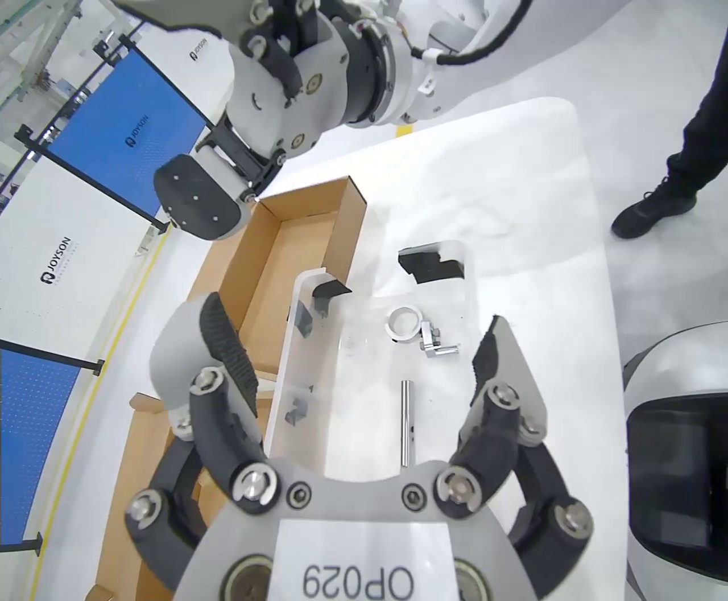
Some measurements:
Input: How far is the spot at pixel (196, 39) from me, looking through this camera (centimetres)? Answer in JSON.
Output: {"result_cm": 286.5}
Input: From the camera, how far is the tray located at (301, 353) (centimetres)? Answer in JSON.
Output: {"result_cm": 30.7}
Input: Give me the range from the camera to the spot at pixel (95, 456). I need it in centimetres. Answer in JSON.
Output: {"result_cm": 173.1}
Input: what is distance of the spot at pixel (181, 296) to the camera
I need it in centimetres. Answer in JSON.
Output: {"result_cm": 202.4}
